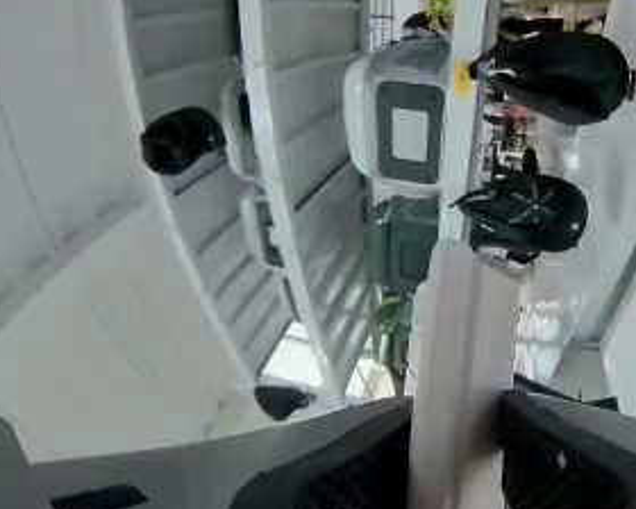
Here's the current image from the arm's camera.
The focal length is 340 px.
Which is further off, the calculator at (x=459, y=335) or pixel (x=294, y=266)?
pixel (x=294, y=266)
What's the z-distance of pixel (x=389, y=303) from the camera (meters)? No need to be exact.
1.19
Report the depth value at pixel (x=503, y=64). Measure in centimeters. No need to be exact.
44
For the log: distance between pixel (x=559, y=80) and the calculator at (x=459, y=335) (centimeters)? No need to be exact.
51
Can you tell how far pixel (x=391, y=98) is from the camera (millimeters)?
655
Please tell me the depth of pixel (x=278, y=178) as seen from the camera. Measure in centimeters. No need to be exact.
83
